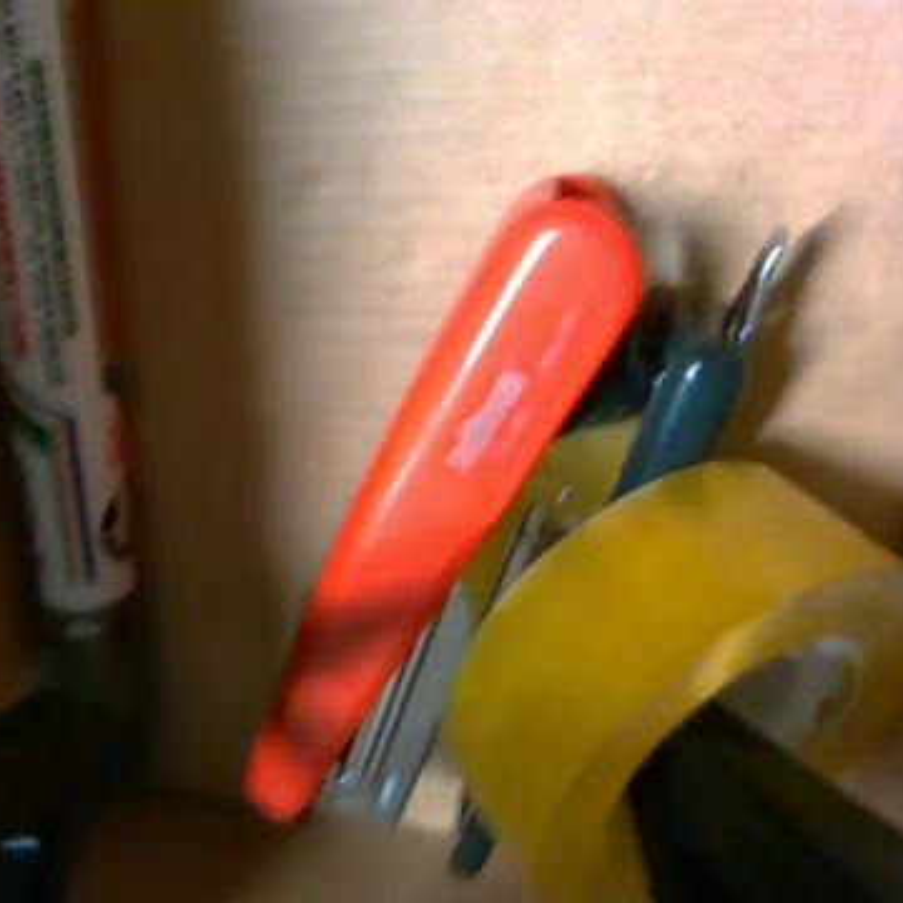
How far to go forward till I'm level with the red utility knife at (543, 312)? 10 millimeters
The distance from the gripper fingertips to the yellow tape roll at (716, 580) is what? 45 millimeters
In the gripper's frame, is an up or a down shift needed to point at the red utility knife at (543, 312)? up
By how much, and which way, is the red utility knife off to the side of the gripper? 19 millimeters right
